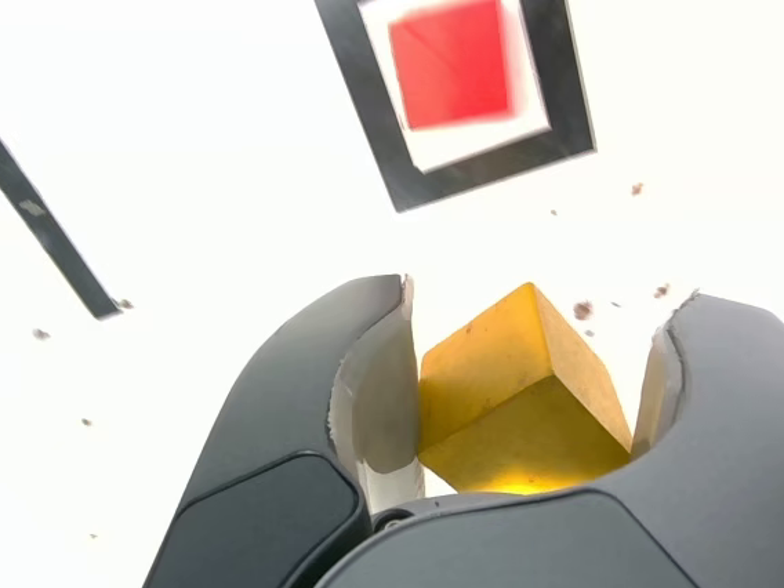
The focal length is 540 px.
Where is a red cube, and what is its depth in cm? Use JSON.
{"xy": [450, 55], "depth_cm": 22.6}
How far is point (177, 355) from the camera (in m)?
0.32
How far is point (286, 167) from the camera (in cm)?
25.8
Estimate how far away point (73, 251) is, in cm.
29.1
